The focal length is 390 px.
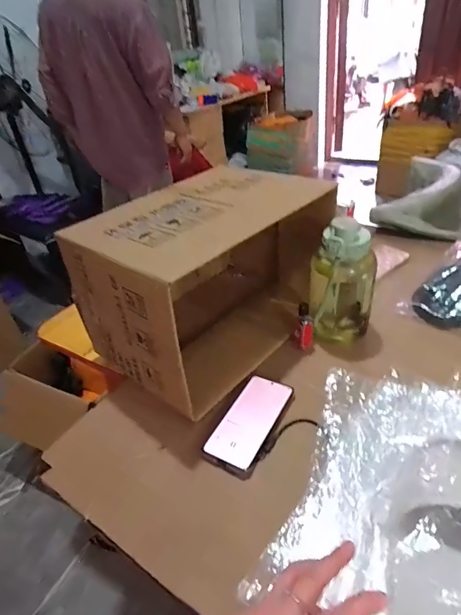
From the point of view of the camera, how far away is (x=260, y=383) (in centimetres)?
64.2

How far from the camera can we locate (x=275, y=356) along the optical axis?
0.70m

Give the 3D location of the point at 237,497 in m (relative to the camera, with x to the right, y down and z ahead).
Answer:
(0.009, 0.244, 0.502)

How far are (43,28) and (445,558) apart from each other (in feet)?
6.50

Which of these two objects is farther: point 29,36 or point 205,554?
point 29,36

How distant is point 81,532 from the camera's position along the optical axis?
116.8 centimetres

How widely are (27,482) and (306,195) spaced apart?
131.4cm

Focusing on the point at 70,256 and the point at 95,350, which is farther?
the point at 95,350

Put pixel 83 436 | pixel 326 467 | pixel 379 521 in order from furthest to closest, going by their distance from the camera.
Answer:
1. pixel 83 436
2. pixel 326 467
3. pixel 379 521

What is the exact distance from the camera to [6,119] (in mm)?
2190

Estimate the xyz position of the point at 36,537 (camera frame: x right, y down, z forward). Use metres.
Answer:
(-0.568, 0.674, 1.146)

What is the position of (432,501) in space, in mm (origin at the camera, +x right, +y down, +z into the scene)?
(208, 200, 403)

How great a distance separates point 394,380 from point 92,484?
46.1 centimetres

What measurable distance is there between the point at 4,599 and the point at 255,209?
1.20 metres

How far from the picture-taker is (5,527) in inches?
45.98

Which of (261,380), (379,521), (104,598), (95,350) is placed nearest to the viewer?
(379,521)

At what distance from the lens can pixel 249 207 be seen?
0.67 m

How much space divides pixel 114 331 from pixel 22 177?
2.31 meters

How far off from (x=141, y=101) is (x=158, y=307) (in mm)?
1521

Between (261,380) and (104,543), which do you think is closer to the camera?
(261,380)

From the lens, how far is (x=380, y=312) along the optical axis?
810 mm

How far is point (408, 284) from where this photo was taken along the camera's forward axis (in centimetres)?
88.0

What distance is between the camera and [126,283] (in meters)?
0.55
